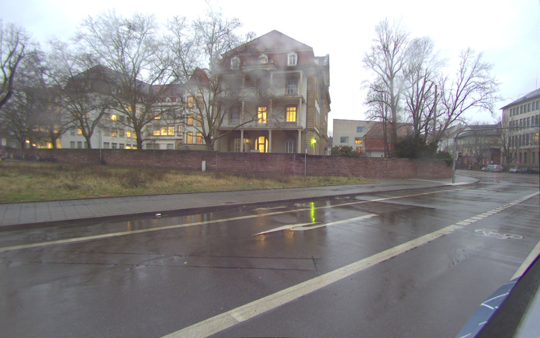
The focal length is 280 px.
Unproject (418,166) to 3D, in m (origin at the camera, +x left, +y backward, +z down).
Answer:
(-18.10, -33.16, 0.06)

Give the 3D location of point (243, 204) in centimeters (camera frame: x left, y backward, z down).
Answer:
(82, -1026, 139)

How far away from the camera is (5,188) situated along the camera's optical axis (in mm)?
9623

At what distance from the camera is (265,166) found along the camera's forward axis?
31338 mm

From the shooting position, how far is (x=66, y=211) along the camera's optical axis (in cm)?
751

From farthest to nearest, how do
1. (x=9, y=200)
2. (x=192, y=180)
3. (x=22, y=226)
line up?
(x=192, y=180) → (x=9, y=200) → (x=22, y=226)

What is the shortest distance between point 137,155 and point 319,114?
3196cm

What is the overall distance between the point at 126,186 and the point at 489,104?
36962 mm

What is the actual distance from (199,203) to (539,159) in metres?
96.5

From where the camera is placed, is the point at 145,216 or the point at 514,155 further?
the point at 514,155

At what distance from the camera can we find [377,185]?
19.6m

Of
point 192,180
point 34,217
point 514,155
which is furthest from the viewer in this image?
point 514,155

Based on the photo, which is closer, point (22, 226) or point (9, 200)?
point (22, 226)

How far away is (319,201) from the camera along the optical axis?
1194 cm

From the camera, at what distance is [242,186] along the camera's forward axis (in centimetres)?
1455

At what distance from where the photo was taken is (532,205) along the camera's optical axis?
11662 millimetres

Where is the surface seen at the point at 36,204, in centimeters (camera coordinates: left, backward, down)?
(687, -834, 111)

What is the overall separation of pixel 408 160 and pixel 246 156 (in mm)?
18743

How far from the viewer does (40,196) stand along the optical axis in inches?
354

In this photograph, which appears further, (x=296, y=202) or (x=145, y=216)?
(x=296, y=202)

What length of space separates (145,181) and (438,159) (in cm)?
3485

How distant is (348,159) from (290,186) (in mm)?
16582

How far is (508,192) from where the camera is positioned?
17352 millimetres
